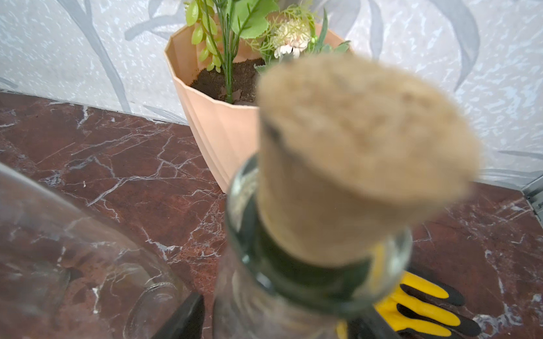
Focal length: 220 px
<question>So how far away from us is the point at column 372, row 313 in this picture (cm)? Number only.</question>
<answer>7.7</answer>
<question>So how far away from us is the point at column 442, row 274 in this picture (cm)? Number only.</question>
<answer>28.3</answer>
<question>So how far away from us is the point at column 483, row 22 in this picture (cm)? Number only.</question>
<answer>26.7</answer>
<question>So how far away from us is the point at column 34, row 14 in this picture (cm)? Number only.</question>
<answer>36.3</answer>
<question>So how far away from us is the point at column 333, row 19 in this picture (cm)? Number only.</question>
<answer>29.1</answer>
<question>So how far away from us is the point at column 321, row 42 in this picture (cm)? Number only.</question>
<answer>20.2</answer>
